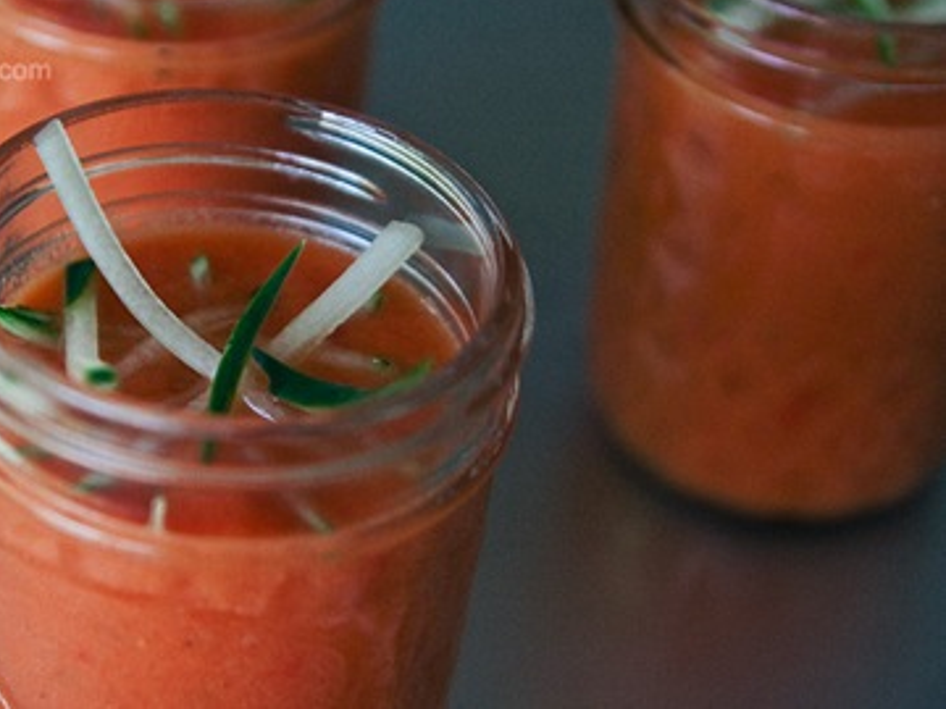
### How far away from the viewer does the jar rim at <198, 426> sit? Reply in plain English.
From the lens, the jar rim at <198, 426> is about 365 millimetres away.

### What's the depth of the white cucumber strip at <114, 253> in this frame? Reply in plain English.
Measured from the camera, the white cucumber strip at <114, 253> is 397 millimetres away.

### Let me know whether point <894, 229> is farther from the camera than 300 millimetres.
Yes

### Please identify which of point <130, 337> and point <645, 45> is nearest the camera. Reply in plain English.
Weighing point <130, 337> against point <645, 45> for camera distance, the nearer is point <130, 337>.

### Q: distance between the jar rim at <198, 426> and the white cucumber strip at <114, 253>? Reply in plain English.
A string stretched from the jar rim at <198, 426> to the white cucumber strip at <114, 253> would measure 39 millimetres.

